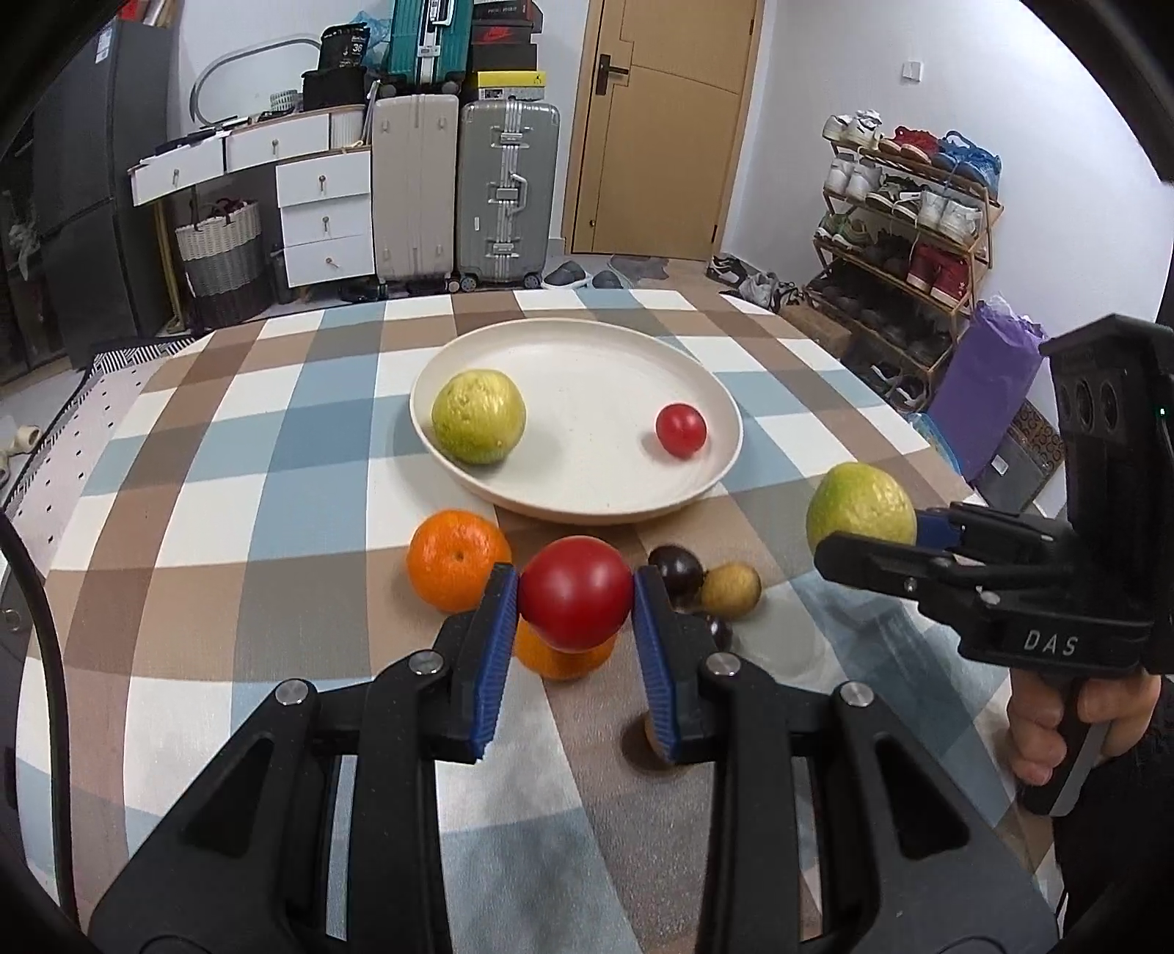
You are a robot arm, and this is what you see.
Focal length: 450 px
- To make the round orange tangerine near (457, 560) bump the small tan-yellow oval fruit near (731, 588) by a sideways shove, should the shove go rightward or leftward, as the camera sees it?
- Rightward
- Would the smooth round red tomato near (577, 593) need a longer hook than the dark purple round fruit near (677, 569) to pull it in to the camera?
- No
- Counting the small tan-yellow oval fruit near (731, 588) and the round orange tangerine near (457, 560), how many lie further right in the image than the round orange tangerine near (457, 560): one or none?
- One
- If a background remover erased everything farther away than the nearer of the smooth round red tomato near (577, 593) and the small tan-yellow oval fruit near (731, 588), would the smooth round red tomato near (577, 593) be erased?
- No
